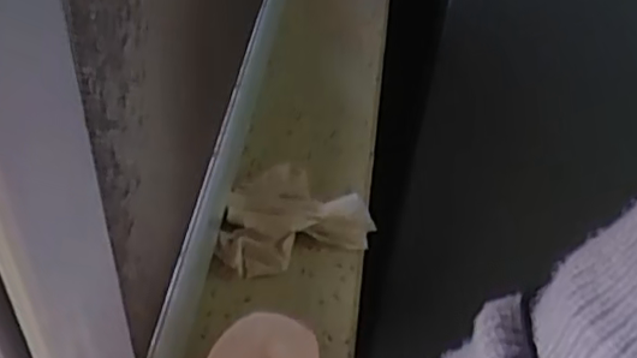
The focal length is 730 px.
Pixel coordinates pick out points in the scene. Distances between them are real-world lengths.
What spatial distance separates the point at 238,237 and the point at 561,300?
0.306 meters

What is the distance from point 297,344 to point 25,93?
8.00 inches

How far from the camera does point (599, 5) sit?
1.295 meters

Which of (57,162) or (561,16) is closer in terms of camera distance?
(57,162)

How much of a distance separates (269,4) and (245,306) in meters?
0.283

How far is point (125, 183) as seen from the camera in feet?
1.149

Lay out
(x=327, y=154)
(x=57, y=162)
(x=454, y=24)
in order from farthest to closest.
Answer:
1. (x=454, y=24)
2. (x=327, y=154)
3. (x=57, y=162)

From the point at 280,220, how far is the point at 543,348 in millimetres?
290

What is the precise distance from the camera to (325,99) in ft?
2.804

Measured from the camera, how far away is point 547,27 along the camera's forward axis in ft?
4.173

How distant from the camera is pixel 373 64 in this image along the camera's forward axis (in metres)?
0.837

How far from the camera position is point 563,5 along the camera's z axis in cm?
125.1

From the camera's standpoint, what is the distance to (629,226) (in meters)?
0.326

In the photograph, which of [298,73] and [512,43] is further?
[512,43]

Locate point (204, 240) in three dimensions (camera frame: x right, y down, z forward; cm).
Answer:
(-9.1, 4.9, 58.9)

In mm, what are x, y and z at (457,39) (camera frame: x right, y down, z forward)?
(223, -225, 1165)

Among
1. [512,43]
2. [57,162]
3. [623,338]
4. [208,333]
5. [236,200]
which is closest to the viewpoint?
[57,162]

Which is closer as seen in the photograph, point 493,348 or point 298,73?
point 493,348

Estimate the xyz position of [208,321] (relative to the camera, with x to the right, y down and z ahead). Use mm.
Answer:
(-84, 108, 563)

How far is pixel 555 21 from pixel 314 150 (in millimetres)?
757

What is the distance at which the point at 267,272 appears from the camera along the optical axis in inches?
23.19

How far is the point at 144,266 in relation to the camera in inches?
15.55

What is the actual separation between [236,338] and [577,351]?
0.172 m
